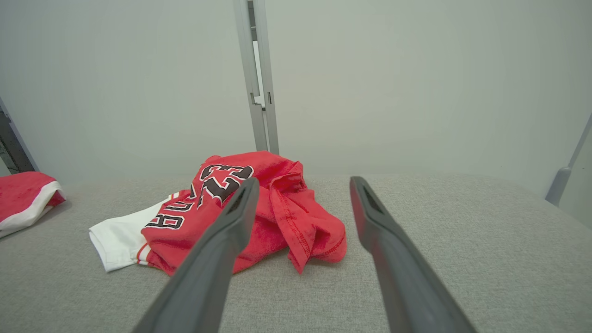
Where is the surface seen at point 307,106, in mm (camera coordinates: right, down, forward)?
(35, -182, 691)

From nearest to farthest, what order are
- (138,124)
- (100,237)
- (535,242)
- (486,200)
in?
(535,242)
(100,237)
(486,200)
(138,124)

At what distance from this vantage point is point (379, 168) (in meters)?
0.748

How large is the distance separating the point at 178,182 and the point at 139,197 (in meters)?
0.077

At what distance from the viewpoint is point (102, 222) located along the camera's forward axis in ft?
1.101

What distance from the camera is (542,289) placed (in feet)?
0.703

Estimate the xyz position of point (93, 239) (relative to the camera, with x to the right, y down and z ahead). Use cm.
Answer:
(-28.5, 10.4, 31.0)

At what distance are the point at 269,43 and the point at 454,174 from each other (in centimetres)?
56.0

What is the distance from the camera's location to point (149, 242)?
0.870ft

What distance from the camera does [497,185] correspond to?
1.334ft

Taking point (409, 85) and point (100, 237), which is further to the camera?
point (409, 85)

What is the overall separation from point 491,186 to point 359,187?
447 millimetres

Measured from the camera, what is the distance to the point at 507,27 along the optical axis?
55.0 centimetres

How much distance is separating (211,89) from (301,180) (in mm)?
512

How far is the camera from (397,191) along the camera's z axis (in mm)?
394

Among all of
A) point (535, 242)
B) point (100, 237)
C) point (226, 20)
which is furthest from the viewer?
point (226, 20)

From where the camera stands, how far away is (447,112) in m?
0.654

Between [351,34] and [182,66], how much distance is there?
49.9cm

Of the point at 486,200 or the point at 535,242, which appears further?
the point at 486,200

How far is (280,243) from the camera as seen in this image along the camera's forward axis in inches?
10.38

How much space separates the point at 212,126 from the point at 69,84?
516 mm

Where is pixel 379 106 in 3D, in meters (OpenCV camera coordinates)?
(0.247, -0.176, 0.668)

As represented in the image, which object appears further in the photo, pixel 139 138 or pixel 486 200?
pixel 139 138
